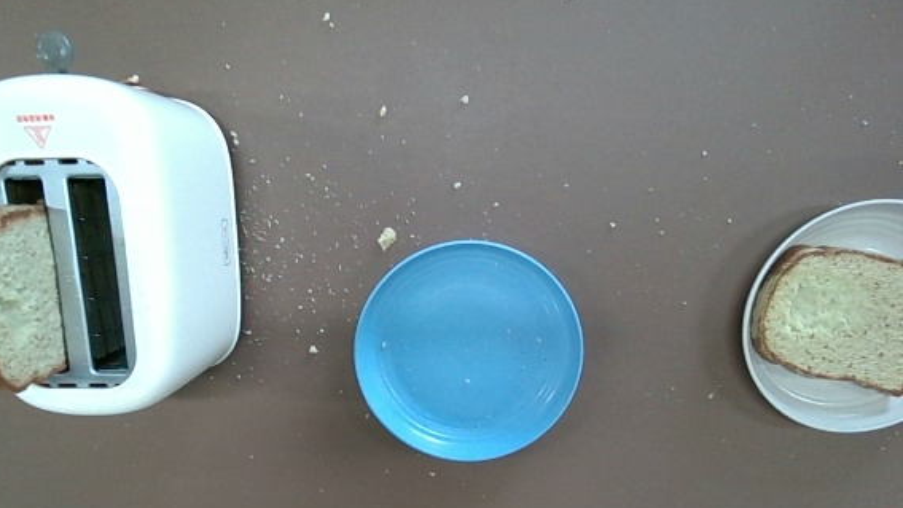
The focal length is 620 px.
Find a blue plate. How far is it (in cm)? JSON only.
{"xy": [470, 352], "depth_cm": 55.5}
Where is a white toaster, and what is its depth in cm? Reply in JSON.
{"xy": [179, 228], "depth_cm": 41.8}
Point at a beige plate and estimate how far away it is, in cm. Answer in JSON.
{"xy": [824, 422], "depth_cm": 54.5}
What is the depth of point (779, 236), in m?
0.52
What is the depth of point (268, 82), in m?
0.51
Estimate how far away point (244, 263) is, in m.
0.55
